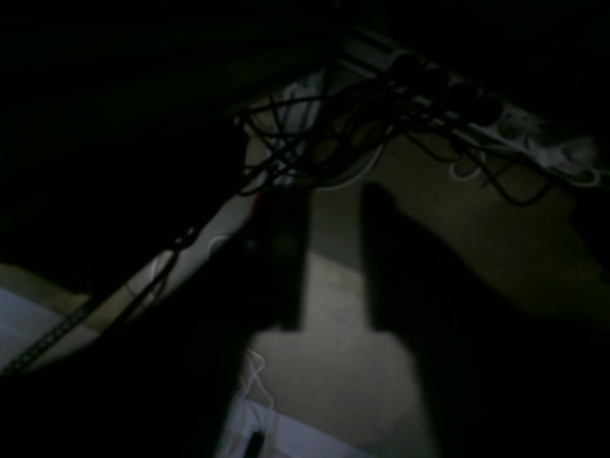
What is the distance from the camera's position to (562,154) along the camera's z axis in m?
0.464

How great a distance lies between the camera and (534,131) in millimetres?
480

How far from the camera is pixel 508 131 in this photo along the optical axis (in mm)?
496

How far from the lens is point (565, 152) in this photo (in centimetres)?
46.2

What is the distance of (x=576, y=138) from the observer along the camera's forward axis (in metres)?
0.457

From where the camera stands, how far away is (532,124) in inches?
19.02

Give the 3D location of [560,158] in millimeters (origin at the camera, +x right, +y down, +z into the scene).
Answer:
(361, -100, 465)

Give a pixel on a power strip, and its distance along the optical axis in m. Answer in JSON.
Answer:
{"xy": [533, 140], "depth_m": 0.476}

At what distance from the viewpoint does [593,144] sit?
454 mm

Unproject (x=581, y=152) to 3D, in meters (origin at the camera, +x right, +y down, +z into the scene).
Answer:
(0.385, -0.107, 0.457)

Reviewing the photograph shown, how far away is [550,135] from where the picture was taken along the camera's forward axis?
1.543 feet
